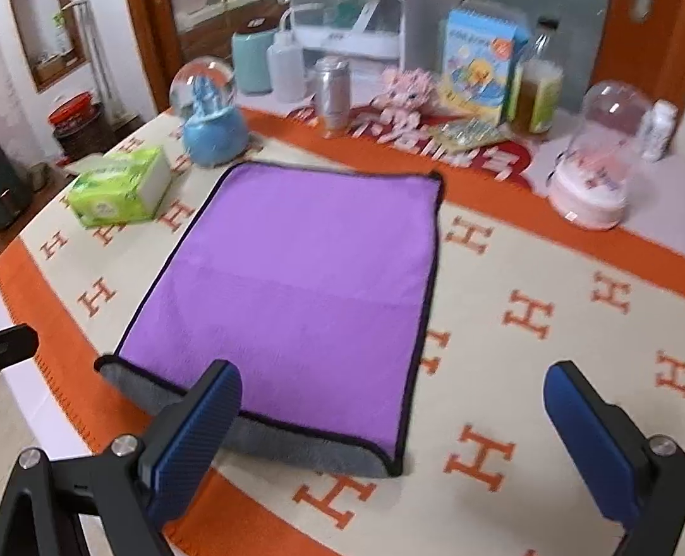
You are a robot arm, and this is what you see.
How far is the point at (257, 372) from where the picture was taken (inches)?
12.8 inches
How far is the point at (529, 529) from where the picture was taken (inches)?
8.7 inches
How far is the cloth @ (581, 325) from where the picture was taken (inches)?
12.6 inches
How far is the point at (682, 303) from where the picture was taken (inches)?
12.3 inches
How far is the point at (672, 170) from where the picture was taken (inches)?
18.1 inches
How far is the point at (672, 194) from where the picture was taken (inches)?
16.7 inches
